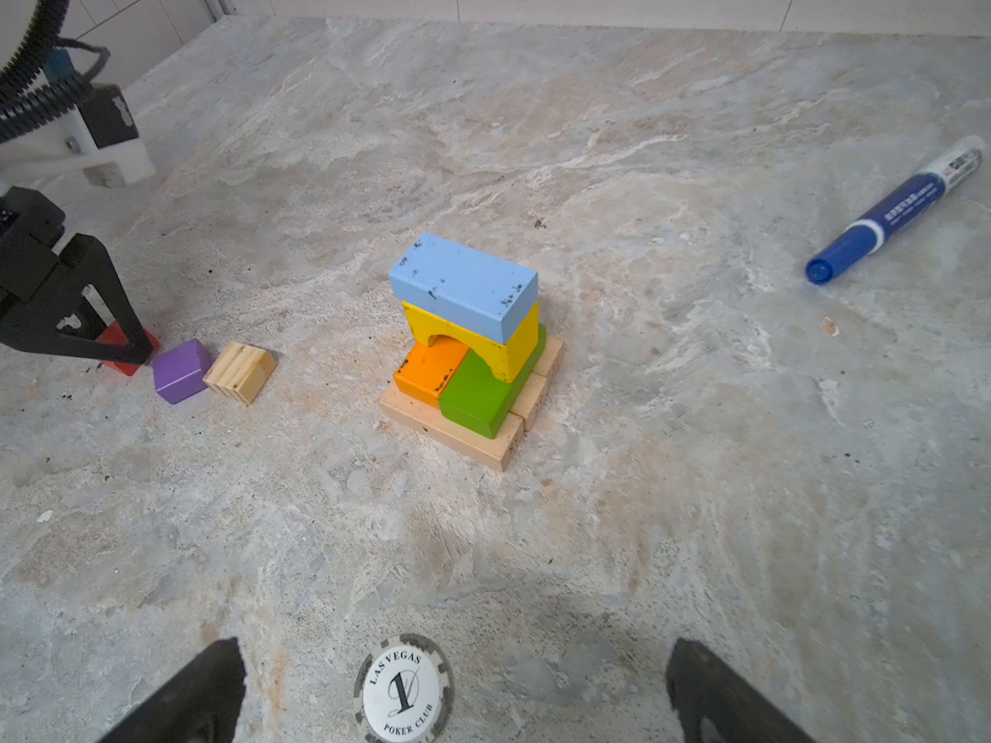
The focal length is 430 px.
A caption banner slides in from one edge of the photo. From which edge, bottom or top, must it come to cover the poker chip at pixel (404, 696) before the tower at pixel (468, 337)?

bottom

If pixel rows were numbered from the bottom of the photo upward, which of the tower at pixel (468, 337) or the poker chip at pixel (404, 696) would sit on a lower-numbered row?

the poker chip

